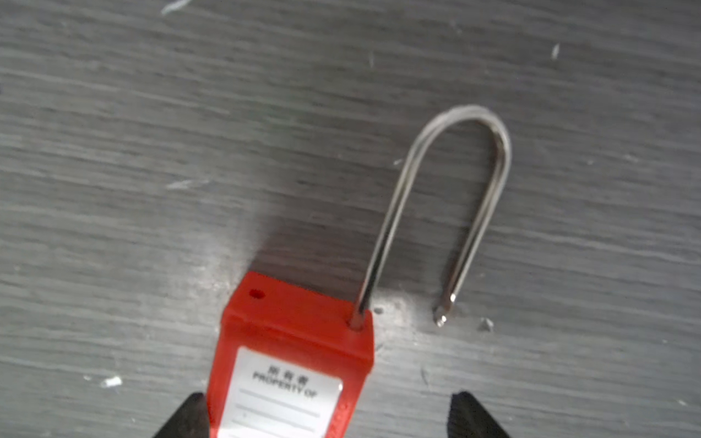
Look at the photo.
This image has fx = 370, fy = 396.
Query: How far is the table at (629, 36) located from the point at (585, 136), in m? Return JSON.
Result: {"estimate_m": 0.023}
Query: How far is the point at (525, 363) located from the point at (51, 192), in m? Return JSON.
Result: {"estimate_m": 0.146}
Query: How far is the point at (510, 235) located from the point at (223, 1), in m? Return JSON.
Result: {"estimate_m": 0.093}
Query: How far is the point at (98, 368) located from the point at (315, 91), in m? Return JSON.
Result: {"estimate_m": 0.108}
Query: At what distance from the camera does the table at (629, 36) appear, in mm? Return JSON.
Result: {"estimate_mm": 88}
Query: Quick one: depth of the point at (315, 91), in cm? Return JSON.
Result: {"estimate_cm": 9.0}
